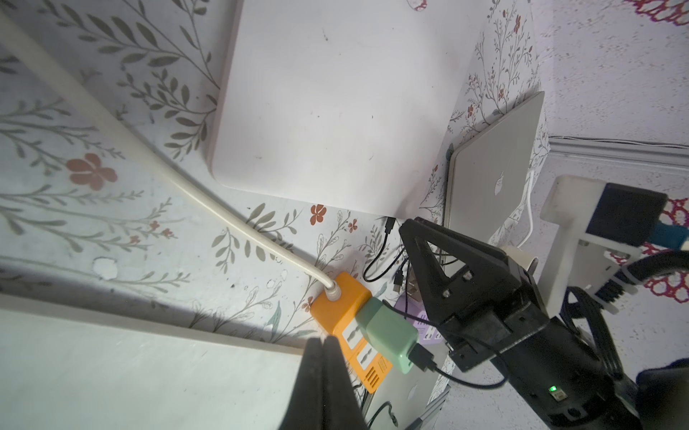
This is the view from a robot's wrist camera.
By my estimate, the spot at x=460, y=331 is 17 centimetres from the camera.
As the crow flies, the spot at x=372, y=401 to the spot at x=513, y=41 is 46 centimetres.
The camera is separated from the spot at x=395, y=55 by 16 centimetres.
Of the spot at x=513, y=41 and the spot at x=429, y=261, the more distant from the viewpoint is the spot at x=513, y=41.
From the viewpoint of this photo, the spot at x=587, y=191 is 15 centimetres away.
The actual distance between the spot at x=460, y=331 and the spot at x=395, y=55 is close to 19 centimetres.
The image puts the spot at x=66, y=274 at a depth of 10 centimetres.
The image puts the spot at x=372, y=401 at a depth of 32 centimetres.
